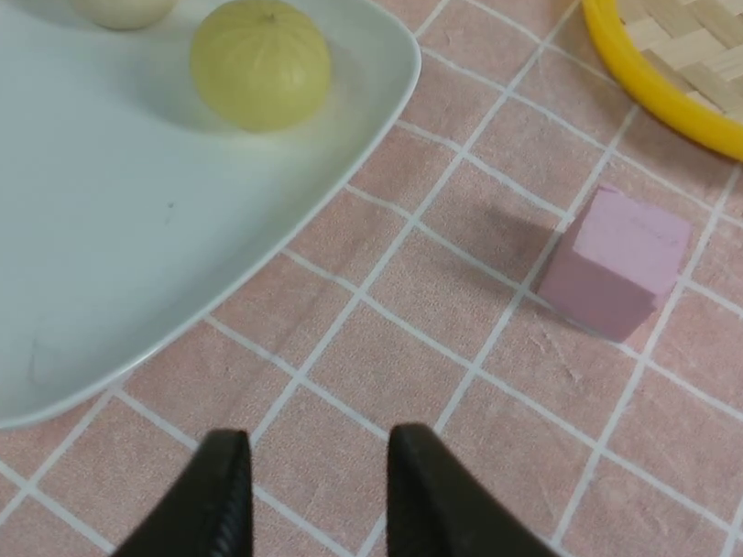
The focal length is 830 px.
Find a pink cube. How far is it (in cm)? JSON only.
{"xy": [615, 269], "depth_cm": 27.5}
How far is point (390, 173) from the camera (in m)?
0.328
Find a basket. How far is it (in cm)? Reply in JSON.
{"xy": [716, 4], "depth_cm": 37.7}
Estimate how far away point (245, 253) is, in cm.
29.6
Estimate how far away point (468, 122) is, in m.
0.342
